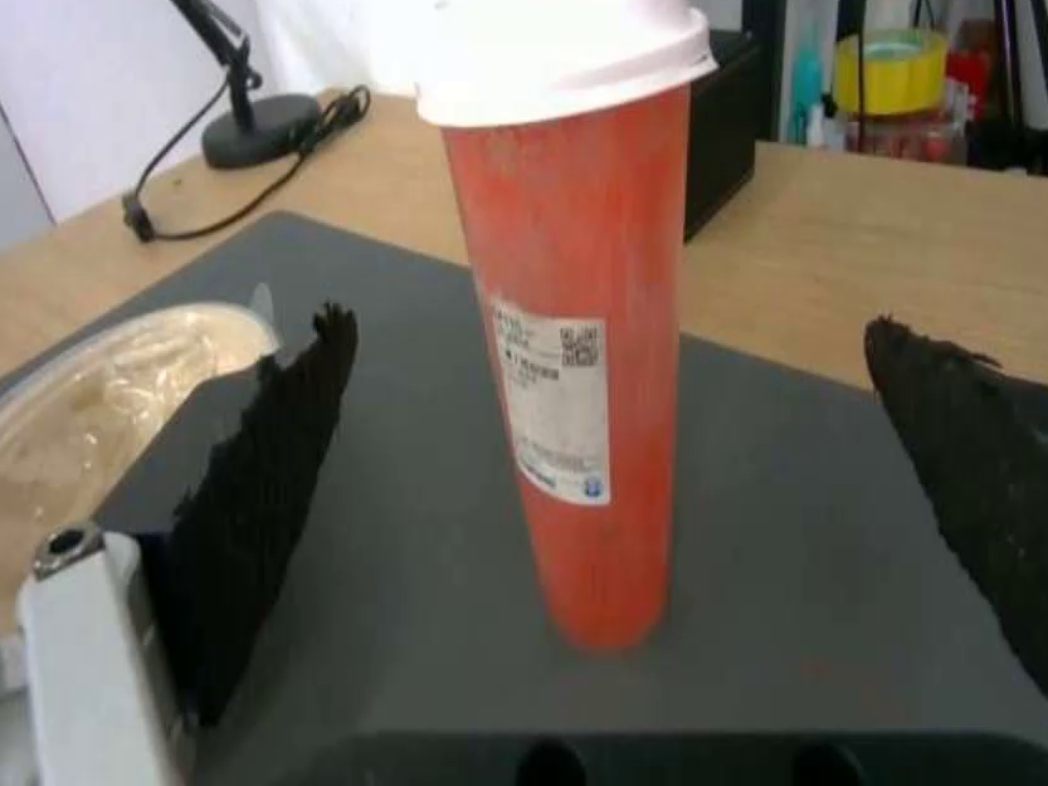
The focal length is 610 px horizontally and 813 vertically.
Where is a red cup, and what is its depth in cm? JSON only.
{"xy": [573, 199], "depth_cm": 16.3}
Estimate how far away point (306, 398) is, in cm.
10.0
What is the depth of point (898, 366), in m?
0.109
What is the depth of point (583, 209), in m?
0.165
